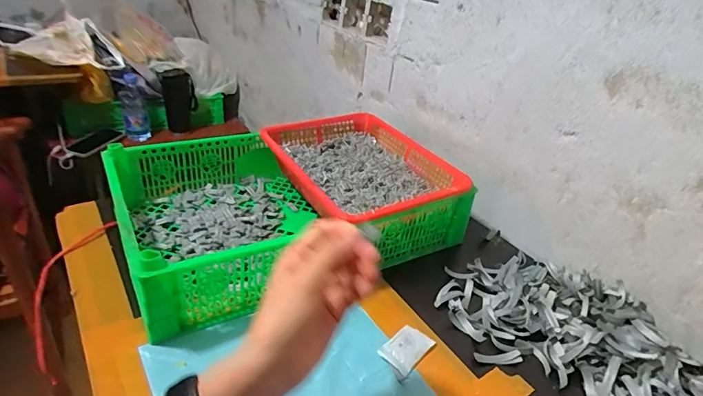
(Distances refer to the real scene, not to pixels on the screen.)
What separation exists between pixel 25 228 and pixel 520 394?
109.6 centimetres

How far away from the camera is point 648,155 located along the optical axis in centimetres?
52.6

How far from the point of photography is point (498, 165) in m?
0.701

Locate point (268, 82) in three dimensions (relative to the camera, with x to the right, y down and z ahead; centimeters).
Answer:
(-26.4, -36.8, 137.2)

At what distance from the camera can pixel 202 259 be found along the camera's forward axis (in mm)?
433

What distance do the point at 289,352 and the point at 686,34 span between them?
52.5 centimetres

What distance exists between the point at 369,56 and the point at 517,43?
0.354m

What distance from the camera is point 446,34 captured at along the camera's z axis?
73.3 cm

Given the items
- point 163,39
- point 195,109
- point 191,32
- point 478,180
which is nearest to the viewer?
point 478,180

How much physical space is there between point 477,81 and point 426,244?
27.9 centimetres

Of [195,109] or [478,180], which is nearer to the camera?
[478,180]

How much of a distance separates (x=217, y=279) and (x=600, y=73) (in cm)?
53.1

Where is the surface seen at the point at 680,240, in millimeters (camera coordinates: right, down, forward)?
(393, 51, 515)

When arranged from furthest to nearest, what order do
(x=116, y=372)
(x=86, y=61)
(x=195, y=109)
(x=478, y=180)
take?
(x=195, y=109) → (x=86, y=61) → (x=478, y=180) → (x=116, y=372)

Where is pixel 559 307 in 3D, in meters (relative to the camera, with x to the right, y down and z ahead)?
(0.272, 0.143, 0.562)

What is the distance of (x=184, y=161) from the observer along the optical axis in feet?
2.162

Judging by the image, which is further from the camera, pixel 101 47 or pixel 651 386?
pixel 101 47

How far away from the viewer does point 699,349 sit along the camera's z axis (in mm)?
523

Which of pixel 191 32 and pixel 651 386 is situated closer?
pixel 651 386

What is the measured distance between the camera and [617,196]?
1.838 feet

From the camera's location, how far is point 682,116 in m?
0.488

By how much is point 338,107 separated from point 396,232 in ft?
1.790

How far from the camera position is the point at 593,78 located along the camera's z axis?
55.6 cm
